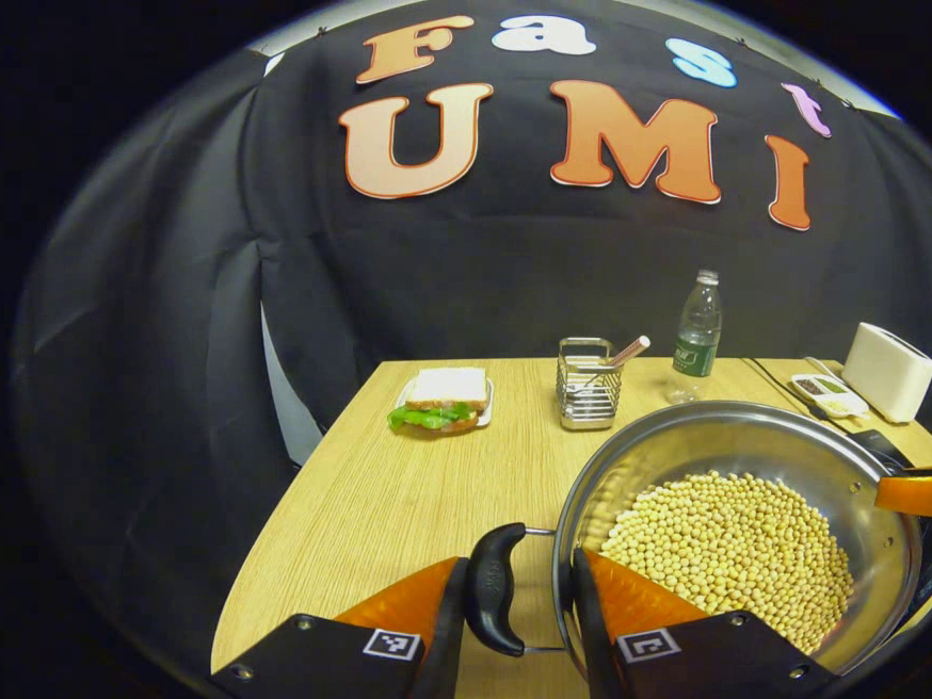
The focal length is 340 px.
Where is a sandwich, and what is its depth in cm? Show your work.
Pixel: (447, 397)
Opposite edges: (405, 400), (486, 400)
Size in pixels = 486 − 405 = 81 px
Physical size ≈ 10.8 cm
Distance from the camera = focal length × physical size / size in pixels = 340 × 10.8 / 81 = 45.3 cm
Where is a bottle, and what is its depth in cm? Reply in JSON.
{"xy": [699, 328], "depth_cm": 43.8}
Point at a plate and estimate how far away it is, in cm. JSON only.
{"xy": [485, 417], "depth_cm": 46.5}
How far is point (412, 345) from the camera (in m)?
0.780
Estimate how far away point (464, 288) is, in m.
0.696
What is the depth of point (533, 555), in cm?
26.4
